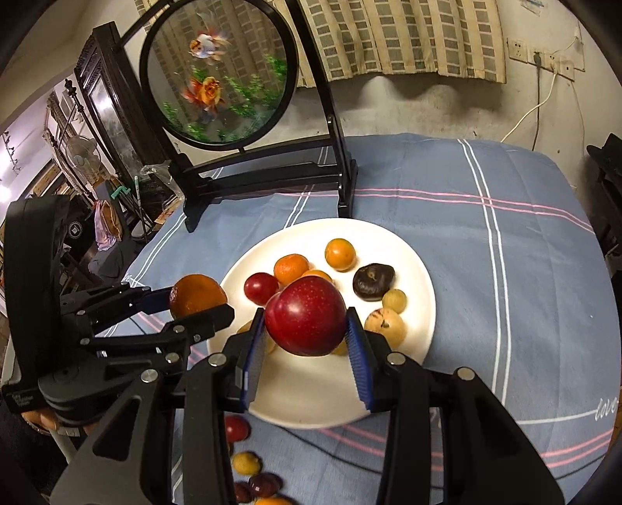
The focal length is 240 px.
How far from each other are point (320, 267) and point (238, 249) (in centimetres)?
14.6

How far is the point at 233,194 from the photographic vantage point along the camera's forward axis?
0.466m

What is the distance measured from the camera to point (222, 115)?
328mm

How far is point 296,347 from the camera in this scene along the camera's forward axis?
9.6 centimetres

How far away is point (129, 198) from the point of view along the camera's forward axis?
1454 millimetres

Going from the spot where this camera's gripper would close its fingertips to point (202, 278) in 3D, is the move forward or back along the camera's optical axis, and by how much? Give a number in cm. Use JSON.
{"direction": "forward", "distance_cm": 3.8}

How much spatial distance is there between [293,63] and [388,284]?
0.986ft

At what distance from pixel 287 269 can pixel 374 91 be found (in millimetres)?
851

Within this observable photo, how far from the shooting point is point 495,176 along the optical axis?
0.287m

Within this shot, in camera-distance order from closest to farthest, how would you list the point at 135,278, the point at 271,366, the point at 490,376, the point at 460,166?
the point at 490,376 < the point at 271,366 < the point at 460,166 < the point at 135,278

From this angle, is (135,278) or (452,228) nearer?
(452,228)

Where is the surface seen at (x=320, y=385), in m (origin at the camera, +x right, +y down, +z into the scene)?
(0.012, 0.130, 0.209)

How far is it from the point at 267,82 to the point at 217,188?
0.861ft

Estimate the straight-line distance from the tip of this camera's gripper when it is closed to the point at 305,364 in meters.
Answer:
0.127

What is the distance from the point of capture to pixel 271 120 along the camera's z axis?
321 mm

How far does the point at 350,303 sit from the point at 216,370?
207 millimetres

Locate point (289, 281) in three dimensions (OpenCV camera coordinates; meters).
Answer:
(-0.022, 0.033, 0.275)

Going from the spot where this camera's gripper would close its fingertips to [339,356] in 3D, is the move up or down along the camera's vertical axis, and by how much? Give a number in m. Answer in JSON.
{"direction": "down", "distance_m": 0.067}

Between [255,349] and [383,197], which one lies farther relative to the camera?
[383,197]

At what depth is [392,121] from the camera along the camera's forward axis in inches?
32.67

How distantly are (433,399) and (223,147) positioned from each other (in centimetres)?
44.1

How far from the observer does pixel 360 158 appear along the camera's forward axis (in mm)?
438

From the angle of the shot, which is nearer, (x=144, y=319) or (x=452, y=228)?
(x=452, y=228)

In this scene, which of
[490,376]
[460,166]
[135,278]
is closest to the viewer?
[490,376]

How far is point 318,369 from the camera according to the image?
22.1 centimetres

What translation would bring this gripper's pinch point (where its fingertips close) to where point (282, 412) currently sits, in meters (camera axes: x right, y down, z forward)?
(-0.024, 0.110, 0.055)

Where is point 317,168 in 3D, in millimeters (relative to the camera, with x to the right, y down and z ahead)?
(16, -140, 375)
